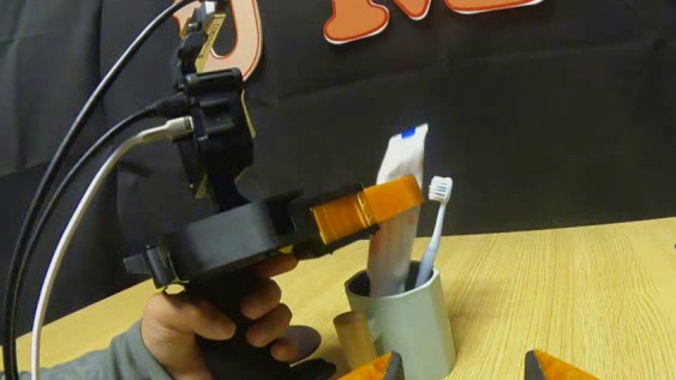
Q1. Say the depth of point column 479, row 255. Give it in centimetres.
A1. 52.8 cm.

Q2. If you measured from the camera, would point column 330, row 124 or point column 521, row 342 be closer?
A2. Point column 521, row 342.

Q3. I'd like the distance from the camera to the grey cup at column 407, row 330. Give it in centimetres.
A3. 26.9 cm.

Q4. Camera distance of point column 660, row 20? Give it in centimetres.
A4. 36.2 cm.

